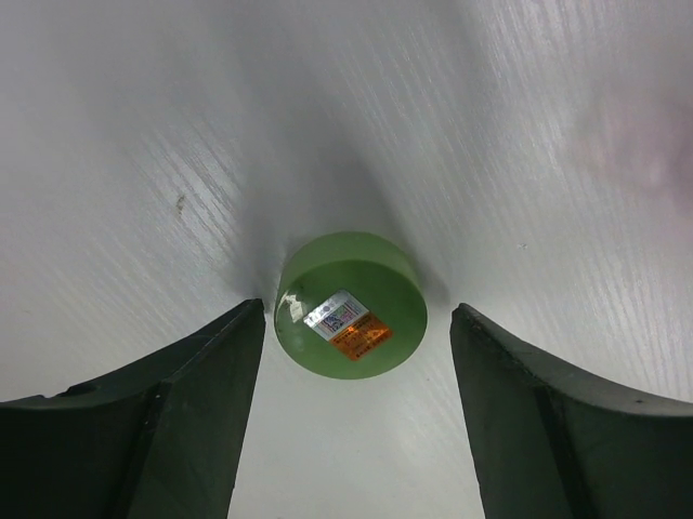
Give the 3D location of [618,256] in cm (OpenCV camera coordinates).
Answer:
(9.1, -0.1, 14.3)

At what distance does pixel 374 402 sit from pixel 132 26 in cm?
15.2

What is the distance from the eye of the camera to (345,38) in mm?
108

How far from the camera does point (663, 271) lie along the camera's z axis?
146 millimetres

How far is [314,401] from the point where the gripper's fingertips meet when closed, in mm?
50

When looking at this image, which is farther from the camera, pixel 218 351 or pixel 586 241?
pixel 586 241

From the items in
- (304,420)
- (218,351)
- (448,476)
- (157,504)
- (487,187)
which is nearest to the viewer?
(157,504)

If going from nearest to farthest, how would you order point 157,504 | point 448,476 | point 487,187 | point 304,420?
point 157,504
point 487,187
point 304,420
point 448,476

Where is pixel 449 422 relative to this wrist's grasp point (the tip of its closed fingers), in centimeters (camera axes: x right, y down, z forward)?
(4.2, 5.1, 3.4)

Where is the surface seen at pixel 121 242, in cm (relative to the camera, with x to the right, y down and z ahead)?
(-7.5, -0.6, 13.6)

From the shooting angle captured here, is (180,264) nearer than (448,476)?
Yes

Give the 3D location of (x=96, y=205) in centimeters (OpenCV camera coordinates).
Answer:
(-7.9, -1.7, 13.0)

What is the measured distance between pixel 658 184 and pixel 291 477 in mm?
191

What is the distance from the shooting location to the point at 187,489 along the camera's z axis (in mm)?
86

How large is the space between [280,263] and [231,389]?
0.045m

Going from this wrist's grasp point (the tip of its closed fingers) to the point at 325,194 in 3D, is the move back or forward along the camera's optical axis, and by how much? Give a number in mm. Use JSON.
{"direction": "back", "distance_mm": 20}

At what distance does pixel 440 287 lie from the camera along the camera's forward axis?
0.147m

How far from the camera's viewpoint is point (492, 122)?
0.393 ft

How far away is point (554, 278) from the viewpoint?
14.7 centimetres

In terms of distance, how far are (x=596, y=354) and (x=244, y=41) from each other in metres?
0.165

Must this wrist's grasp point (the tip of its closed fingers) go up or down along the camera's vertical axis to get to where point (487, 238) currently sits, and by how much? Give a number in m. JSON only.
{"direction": "up", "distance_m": 0.026}

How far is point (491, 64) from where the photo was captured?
0.367 feet

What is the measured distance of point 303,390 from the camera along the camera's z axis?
17.2cm

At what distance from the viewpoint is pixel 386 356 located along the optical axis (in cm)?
14.4

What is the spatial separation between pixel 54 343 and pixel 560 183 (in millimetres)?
186
